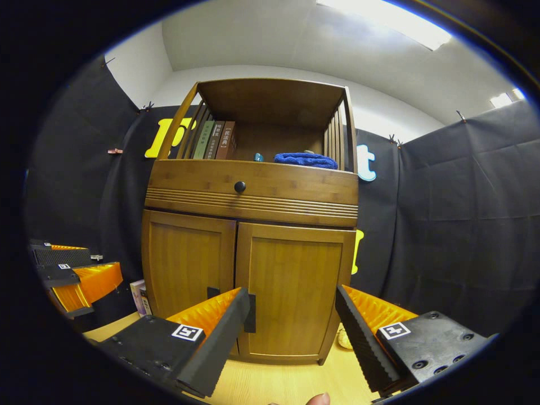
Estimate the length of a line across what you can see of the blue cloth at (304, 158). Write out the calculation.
Real size ≈ 17.4 cm
Edges: (275, 156), (335, 162)
Size in pixels = √((335 − 275)² + (162 − 156)²) = 60 px
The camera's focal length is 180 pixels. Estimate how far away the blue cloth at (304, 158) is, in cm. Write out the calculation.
Depth = focal length × real size ÷ size in pixels = 180 × 17.4 ÷ 60 = 52.2 cm
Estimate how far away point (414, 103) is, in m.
1.36
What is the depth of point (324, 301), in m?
0.37
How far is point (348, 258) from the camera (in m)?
0.38
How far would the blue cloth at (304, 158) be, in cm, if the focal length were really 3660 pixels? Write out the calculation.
Depth = focal length × real size ÷ size in pixels = 3660 × 17.4 ÷ 60 = 1061.4 cm
